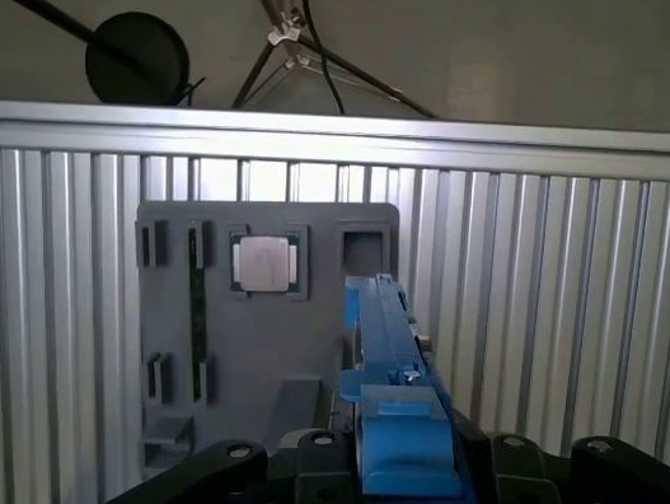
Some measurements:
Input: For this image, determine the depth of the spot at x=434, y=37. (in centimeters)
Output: 116 centimeters
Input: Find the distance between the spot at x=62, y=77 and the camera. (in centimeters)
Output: 123 centimeters
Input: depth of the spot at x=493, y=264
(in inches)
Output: 16 inches
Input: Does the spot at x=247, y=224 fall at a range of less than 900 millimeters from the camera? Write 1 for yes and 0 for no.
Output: 1
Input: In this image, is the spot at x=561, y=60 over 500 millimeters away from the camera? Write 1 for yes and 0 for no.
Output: 1
